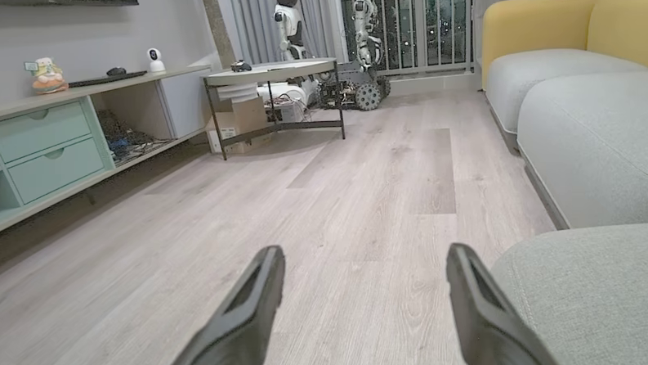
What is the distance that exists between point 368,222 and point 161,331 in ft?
2.283

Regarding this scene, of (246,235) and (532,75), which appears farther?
(532,75)

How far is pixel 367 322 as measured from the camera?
917mm

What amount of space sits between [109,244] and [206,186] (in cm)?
56.0

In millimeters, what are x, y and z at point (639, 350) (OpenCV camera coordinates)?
(245, 131, 292)

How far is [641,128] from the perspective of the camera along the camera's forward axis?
799mm

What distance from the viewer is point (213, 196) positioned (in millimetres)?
1894

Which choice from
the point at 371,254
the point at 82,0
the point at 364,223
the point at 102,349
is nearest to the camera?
the point at 102,349

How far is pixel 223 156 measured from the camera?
247.2cm

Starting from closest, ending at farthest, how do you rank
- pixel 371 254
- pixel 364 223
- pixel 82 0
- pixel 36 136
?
pixel 371 254 → pixel 364 223 → pixel 36 136 → pixel 82 0

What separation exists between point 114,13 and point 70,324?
76.41 inches

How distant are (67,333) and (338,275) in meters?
0.703

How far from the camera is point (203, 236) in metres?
1.519

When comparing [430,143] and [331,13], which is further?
[331,13]

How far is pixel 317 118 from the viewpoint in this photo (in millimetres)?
3271

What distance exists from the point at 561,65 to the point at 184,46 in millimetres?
2425

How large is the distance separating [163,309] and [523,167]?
1427 millimetres

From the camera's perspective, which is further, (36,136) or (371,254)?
(36,136)

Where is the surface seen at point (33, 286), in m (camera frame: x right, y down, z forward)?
(-0.912, 0.331, 1.362)

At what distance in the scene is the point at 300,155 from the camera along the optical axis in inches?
92.24

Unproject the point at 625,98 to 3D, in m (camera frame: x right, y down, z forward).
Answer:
(0.822, -0.229, 1.047)

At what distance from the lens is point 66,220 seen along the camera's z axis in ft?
6.234

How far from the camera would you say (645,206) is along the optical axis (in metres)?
0.640
